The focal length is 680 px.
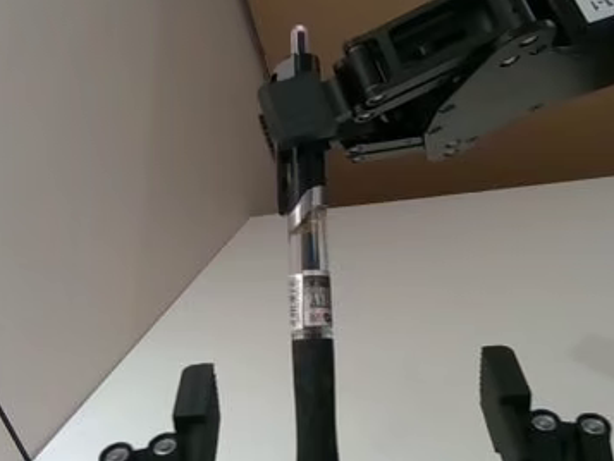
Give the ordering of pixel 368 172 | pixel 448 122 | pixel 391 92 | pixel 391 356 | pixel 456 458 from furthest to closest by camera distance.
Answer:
pixel 368 172, pixel 391 356, pixel 456 458, pixel 448 122, pixel 391 92

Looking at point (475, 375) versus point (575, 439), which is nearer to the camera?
point (575, 439)

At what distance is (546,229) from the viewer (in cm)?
71.8

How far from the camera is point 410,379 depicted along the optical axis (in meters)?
0.55

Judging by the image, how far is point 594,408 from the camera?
46.9 centimetres

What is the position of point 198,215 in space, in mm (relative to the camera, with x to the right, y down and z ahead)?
(-130, -19, 822)

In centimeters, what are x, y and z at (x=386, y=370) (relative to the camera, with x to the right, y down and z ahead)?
(6.5, 11.3, 56.8)

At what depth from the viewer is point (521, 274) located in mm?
650

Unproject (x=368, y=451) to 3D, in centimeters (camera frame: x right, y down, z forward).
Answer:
(4.3, 15.2, 48.9)

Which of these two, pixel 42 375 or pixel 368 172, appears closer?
pixel 42 375

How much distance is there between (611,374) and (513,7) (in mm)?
397

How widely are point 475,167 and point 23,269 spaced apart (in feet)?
1.86

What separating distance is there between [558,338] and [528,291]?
3.06 inches

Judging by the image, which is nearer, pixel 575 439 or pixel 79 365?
pixel 575 439

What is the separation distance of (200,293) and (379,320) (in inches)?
9.00

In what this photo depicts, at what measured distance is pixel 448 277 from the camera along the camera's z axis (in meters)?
0.68

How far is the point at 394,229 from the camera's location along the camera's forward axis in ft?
2.65

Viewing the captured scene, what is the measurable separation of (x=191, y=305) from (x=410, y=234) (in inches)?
10.17

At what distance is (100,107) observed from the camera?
2.224 ft

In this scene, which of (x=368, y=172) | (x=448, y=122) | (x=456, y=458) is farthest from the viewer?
(x=368, y=172)

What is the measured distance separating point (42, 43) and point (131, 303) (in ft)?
0.89

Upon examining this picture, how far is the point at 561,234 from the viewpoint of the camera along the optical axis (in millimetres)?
703

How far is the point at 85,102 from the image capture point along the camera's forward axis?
658mm
